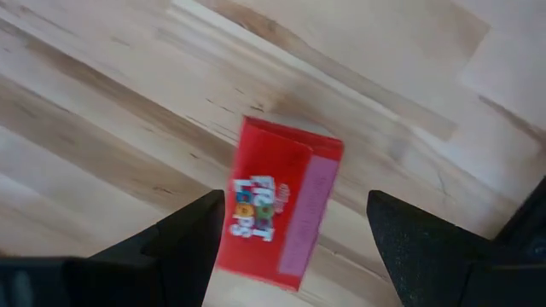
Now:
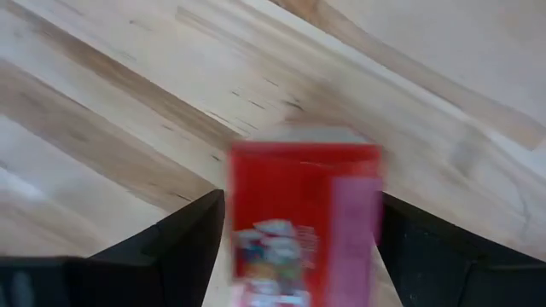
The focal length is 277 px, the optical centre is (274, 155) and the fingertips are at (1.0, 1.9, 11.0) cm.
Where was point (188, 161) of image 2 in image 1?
[169, 159]
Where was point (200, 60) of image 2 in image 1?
[177, 73]
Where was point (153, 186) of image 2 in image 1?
[136, 181]
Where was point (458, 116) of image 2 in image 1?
[391, 116]
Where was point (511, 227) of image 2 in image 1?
[434, 201]
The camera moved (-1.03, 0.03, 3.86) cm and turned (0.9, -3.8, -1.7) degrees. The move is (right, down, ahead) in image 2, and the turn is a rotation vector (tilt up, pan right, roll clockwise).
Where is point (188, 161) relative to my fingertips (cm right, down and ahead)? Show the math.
Match in image 1: (169, 159)
Lens distortion: small
With the camera's turn undone = (169, 159) rotated by (-0.9, 3.8, 1.7) degrees = (189, 160)
Shift in x = 189 - 188 = 1 px, too small to triangulate
Depth by eye ~ 21.3 cm
Right of the camera = (x - centre x) * depth / focal length = (188 - 274) * 21.3 / 277 = -6.6 cm
Down from the camera = (y - centre y) * depth / focal length = (161 - 155) * 21.3 / 277 = 0.5 cm
Offset = (right, down, depth) - fingertips = (-6.6, 0.5, 21.3) - (1.0, 1.9, 11.0) = (-7.6, -1.4, 10.3) cm
Would the fingertips close on that exact spot? no
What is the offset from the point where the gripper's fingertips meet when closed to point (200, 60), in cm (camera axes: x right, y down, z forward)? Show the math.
Match in image 1: (177, 73)
Lens distortion: small, but the parallax is too slight for a reliable depth
Depth by eye ~ 19.8 cm
Right of the camera = (x - centre x) * depth / focal length = (200 - 274) * 19.8 / 277 = -5.3 cm
Down from the camera = (y - centre y) * depth / focal length = (60 - 155) * 19.8 / 277 = -6.8 cm
Offset = (right, down, depth) - fingertips = (-5.3, -6.8, 19.8) - (1.0, 1.9, 11.0) = (-6.3, -8.7, 8.8) cm
Would the fingertips close on that exact spot? no
